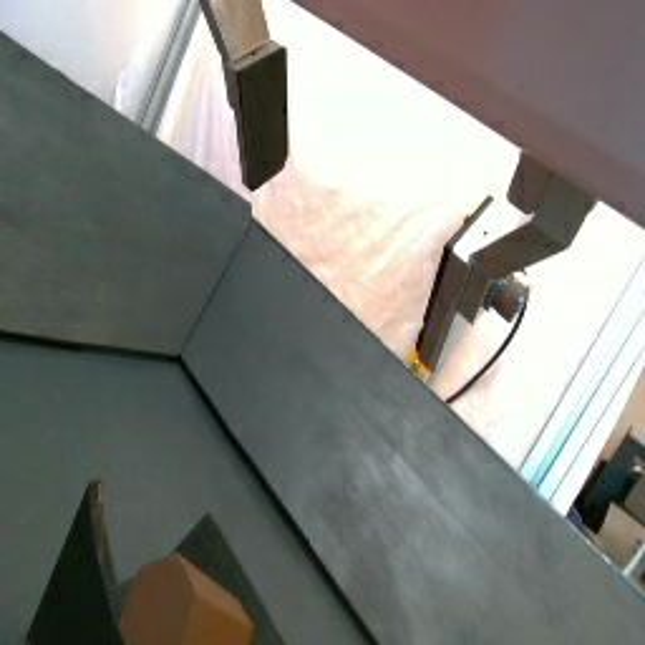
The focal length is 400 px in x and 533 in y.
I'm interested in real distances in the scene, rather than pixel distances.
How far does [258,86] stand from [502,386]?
0.478 meters

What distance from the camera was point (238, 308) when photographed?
1.736 ft

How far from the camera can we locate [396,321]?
1.903ft

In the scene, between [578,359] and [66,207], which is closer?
[66,207]

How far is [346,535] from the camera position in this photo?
37.7 centimetres

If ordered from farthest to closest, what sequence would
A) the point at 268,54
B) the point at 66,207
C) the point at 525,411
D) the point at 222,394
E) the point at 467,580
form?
the point at 525,411, the point at 222,394, the point at 66,207, the point at 467,580, the point at 268,54

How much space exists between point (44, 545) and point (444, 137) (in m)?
0.592

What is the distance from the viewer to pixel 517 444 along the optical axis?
0.495 meters

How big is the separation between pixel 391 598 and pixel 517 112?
1.159ft

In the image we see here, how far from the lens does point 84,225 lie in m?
0.398

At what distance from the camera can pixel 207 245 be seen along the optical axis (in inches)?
21.42

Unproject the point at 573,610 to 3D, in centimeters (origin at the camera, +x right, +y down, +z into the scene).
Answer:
(23.0, 19.1, 34.8)

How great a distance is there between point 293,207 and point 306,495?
417 mm

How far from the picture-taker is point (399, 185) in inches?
23.89

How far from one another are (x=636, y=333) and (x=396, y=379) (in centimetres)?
25.9

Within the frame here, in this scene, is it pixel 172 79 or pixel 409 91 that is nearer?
pixel 409 91

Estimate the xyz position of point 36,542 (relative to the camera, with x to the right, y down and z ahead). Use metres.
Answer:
(-0.165, 0.097, 0.232)

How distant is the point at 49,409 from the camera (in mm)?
311

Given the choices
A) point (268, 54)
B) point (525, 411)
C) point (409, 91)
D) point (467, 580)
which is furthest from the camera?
point (409, 91)

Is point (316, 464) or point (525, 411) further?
point (525, 411)

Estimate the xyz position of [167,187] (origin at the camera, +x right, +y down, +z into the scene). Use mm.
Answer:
(-186, -130, 496)

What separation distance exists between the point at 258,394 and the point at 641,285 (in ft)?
1.445

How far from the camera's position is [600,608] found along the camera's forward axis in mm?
350
